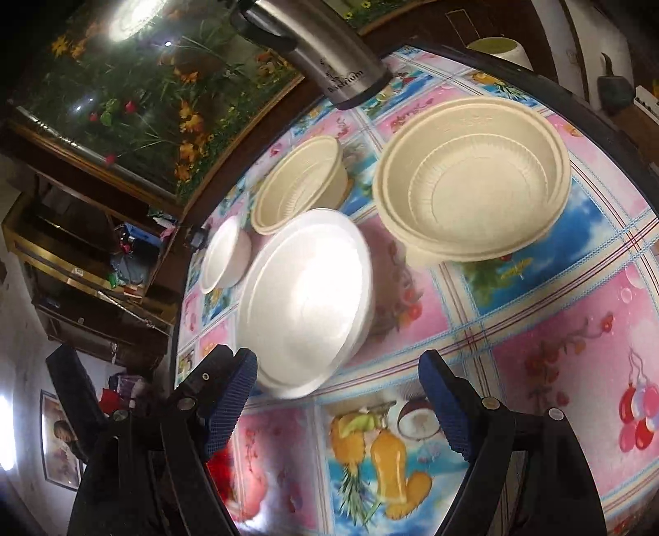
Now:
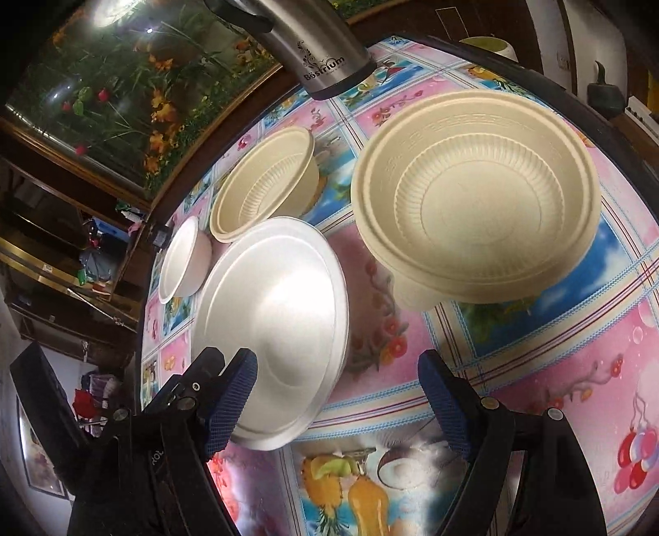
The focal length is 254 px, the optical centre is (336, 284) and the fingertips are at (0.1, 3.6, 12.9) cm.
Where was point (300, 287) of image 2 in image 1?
[333, 267]
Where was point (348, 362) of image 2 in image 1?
[372, 327]
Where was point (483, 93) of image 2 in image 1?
[481, 99]
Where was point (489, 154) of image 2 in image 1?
[487, 151]
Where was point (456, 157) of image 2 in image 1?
[460, 155]
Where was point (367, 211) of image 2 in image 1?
[386, 201]
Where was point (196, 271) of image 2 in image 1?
[237, 263]
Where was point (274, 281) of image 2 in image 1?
[312, 263]
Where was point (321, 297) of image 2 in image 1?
[351, 274]
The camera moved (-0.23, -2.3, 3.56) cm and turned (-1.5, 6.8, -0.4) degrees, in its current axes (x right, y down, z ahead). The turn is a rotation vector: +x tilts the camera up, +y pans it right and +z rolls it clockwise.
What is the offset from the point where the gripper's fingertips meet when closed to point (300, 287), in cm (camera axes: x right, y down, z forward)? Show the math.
Same point in image 1: (333, 267)
Lens distortion: small
With the camera's turn undone = (333, 267) rotated by (1.5, -6.8, 0.4) degrees = (303, 260)
Parallax in y = 260 − 287 = -27 px
Pixels from centre = 260 − 284 = -24 px
Depth = (focal length × move down − pixels from centre × move ahead) / parallax = (254 × (-2.3) − (-24) × 3.56) / (-27) = (-584.2 − (-85.44)) / (-27) = -498.76 / (-27) = 18.5 cm
Right of the camera = (x − centre x) × depth / focal length = (300 − 336) × 18.5 / 254 = -2.6 cm
Down from the camera = (y − centre y) × depth / focal length = (287 − 284) × 18.5 / 254 = 0.2 cm
Offset = (right, down, depth) − fingertips = (-2.6, 0.2, 18.5) − (0.1, 3.6, 12.9) = (-2.7, -3.4, 5.6) cm
Would the fingertips close on that exact spot? no
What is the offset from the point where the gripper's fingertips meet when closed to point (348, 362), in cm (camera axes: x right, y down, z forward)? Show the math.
Same point in image 1: (372, 327)
Lens distortion: small
With the camera's turn undone = (372, 327) rotated by (1.5, -6.8, 0.4) degrees = (341, 320)
Parallax in y = 320 − 362 = -42 px
Pixels from centre = 320 − 284 = 36 px
Depth = (focal length × move down − pixels from centre × move ahead) / parallax = (254 × (-2.3) − 36 × 3.56) / (-42) = (-584.2 − 128.16) / (-42) = -712.36 / (-42) = 17.0 cm
Right of the camera ≈ 0.8 cm
Down from the camera ≈ 5.4 cm
Offset = (right, down, depth) − fingertips = (0.8, 5.4, 17.0) − (0.1, 3.6, 12.9) = (0.7, 1.8, 4.1) cm
Would the fingertips close on that exact spot? no
